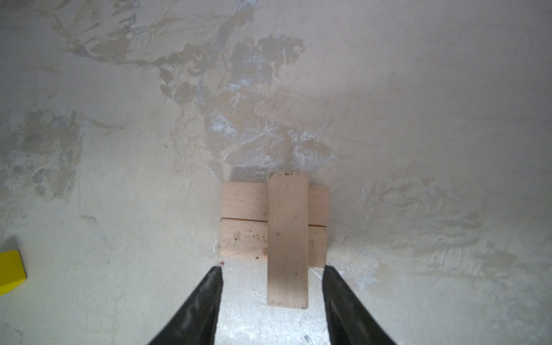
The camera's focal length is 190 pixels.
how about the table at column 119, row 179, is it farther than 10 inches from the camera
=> No
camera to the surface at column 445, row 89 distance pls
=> 5.4 inches
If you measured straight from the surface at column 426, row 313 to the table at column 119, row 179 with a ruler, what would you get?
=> 10.0 inches
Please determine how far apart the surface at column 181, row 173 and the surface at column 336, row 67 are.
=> 5.8 inches
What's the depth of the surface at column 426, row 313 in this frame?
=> 5.0 inches
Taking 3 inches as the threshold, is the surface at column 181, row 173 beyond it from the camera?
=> Yes
